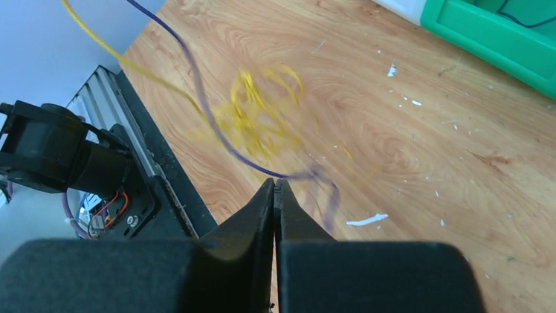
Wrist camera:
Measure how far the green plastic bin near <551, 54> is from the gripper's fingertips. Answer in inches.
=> approximately 7.3 in
